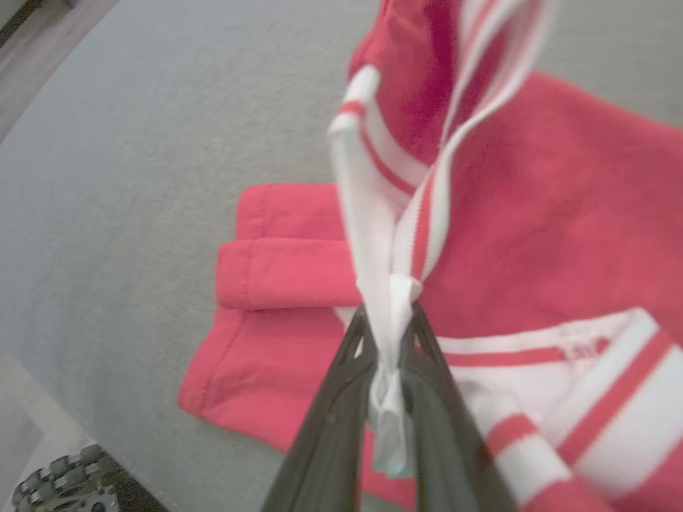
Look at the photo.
- larger camera distance the garment seen at (611, 227) or point (292, 60): point (292, 60)
- point (256, 397) depth (from camera): 17.9cm
- farther item, point (193, 437) vs point (82, 341): point (82, 341)
- distance from the garment seen at (611, 227) to point (3, 343): 45.5cm
- point (175, 121) z-depth: 31.1cm
- farther one between point (512, 244) and point (3, 343): point (3, 343)
- Euclidean distance point (175, 121) to point (193, 437): 24.4cm
